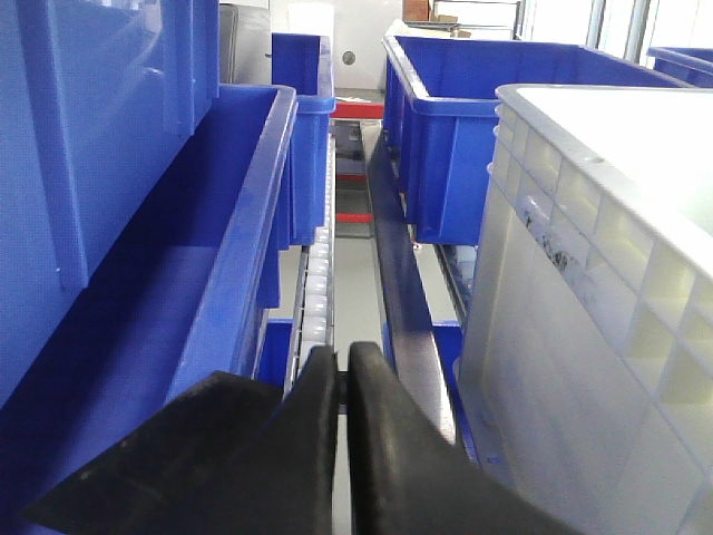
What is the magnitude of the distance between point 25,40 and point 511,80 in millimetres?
906

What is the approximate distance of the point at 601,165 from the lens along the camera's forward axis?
0.223 metres

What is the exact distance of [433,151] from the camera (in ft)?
1.915

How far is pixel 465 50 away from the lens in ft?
3.165

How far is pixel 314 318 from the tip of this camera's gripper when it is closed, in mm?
396

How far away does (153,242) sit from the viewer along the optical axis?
0.569 meters

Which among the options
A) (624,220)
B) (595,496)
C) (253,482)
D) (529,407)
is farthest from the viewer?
(529,407)

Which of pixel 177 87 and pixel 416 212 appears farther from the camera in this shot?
pixel 416 212

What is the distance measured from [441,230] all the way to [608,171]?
0.410m

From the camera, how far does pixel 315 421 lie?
8.6 cm

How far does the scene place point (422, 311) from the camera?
0.494 m

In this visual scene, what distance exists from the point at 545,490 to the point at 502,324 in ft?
0.342

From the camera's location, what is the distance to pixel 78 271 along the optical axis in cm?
22.2

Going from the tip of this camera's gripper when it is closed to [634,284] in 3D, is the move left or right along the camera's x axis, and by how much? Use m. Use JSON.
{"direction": "right", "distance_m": 0.098}

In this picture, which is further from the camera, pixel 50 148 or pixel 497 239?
pixel 497 239

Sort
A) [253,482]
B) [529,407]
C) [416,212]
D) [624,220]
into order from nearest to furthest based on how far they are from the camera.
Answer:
[253,482]
[624,220]
[529,407]
[416,212]

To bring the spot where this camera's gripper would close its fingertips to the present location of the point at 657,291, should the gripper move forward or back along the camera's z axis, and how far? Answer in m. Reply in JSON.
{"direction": "forward", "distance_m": 0.054}

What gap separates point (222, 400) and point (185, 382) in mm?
17

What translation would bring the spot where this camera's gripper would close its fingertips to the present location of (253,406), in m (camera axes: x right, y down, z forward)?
(-0.029, 0.021, 0.051)

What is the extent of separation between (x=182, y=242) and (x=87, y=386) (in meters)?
0.207

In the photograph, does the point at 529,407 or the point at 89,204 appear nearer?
the point at 89,204

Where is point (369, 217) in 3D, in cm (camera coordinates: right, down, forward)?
(3.3, -3.3, 72.9)

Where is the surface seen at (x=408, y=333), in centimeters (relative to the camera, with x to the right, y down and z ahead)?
(5.4, 7.7, 46.3)

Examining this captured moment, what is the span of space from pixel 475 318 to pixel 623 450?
189 mm

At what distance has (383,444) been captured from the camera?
0.080 meters

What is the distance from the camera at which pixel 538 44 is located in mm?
940

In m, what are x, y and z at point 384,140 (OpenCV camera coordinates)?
(0.072, -0.181, 0.980)
